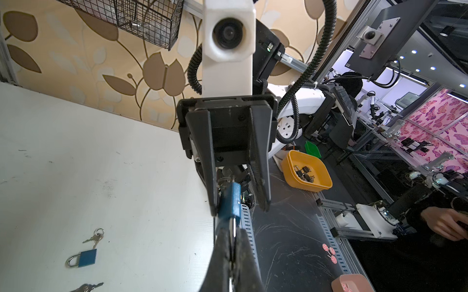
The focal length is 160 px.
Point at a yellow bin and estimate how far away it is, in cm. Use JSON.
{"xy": [298, 158], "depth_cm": 82.9}
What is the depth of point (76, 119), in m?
0.529
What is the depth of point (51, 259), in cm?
30.6
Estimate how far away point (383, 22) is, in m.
0.558
